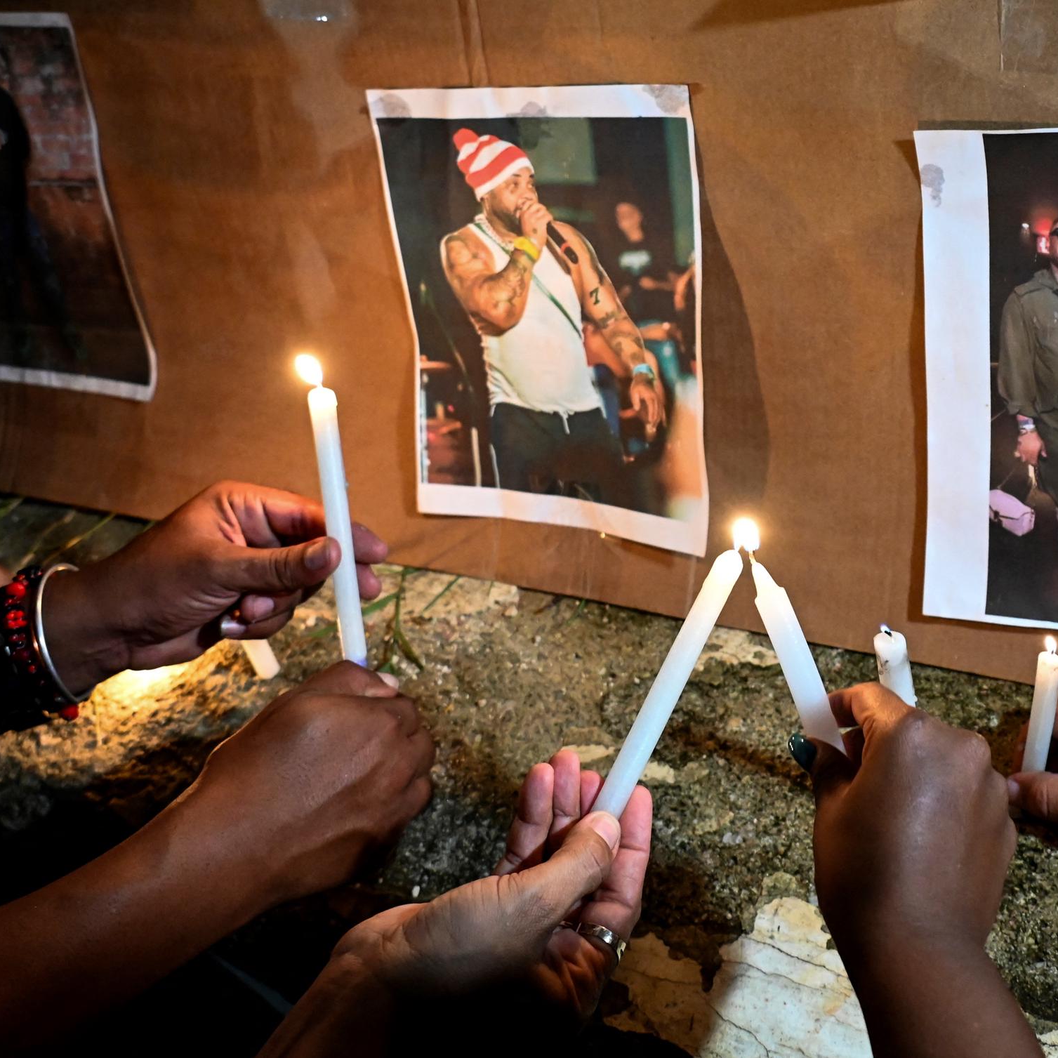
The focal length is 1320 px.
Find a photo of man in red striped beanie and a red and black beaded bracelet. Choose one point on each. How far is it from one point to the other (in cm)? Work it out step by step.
Photo of man in red striped beanie: pixel (543, 331), depth: about 82.3 cm
Red and black beaded bracelet: pixel (13, 654), depth: about 75.1 cm
Gap in the image plane: about 35.3 cm
Depth gap = 82.3 - 75.1 = 7.2 cm
Distance = sqrt(gap in the image plane^2 + depth gap^2) = sqrt(35.3^2 + 7.2^2) = 36.0 cm
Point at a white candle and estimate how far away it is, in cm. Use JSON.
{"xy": [335, 511], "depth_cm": 71.6}
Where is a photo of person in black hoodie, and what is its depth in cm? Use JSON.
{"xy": [5, 201], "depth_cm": 97.6}
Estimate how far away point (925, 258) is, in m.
0.69
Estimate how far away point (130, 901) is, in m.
0.64
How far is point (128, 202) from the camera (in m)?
0.93
